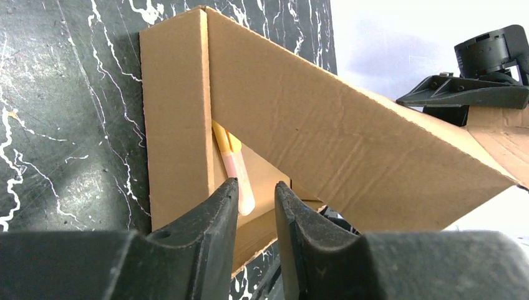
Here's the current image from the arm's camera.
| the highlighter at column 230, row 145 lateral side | left |
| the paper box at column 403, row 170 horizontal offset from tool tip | right 7 cm |
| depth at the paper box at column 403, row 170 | 12 cm |
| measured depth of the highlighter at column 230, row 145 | 27 cm |
